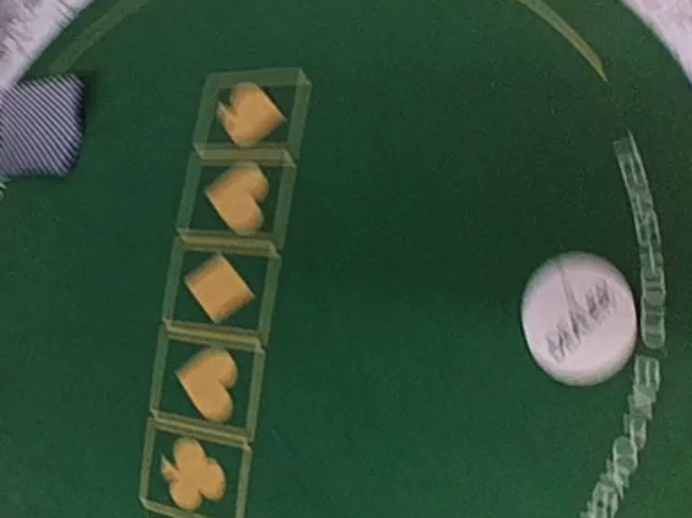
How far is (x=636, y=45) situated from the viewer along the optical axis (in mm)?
251

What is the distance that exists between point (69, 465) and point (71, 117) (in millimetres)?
202

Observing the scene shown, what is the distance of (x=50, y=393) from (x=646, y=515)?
0.303 meters

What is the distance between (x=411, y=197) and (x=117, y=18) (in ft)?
0.770

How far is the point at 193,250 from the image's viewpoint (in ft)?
0.960

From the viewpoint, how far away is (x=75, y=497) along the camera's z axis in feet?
0.929

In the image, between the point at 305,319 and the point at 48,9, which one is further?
the point at 48,9

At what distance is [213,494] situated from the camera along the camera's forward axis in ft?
0.856

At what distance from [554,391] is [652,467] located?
0.171ft

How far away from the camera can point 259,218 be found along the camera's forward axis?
0.285 metres

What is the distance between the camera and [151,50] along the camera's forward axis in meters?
0.335

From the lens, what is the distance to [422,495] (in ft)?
0.770

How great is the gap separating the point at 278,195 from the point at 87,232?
0.385 ft

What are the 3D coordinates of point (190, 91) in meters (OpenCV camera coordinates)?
(-0.085, -0.093, 0.317)

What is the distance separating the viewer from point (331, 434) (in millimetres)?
252

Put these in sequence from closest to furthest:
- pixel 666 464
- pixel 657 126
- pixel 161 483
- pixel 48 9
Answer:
pixel 666 464
pixel 657 126
pixel 161 483
pixel 48 9

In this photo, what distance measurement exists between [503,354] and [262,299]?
0.111m

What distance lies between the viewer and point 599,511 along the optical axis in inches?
8.36

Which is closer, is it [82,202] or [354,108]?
[354,108]

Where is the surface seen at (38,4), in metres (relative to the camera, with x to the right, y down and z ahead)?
(-0.230, -0.196, 0.389)

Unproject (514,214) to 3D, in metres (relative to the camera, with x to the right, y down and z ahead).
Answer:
(0.071, -0.019, 0.250)

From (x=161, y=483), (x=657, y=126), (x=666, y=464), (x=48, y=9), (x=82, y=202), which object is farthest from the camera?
(x=48, y=9)

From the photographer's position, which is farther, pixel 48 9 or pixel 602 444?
pixel 48 9
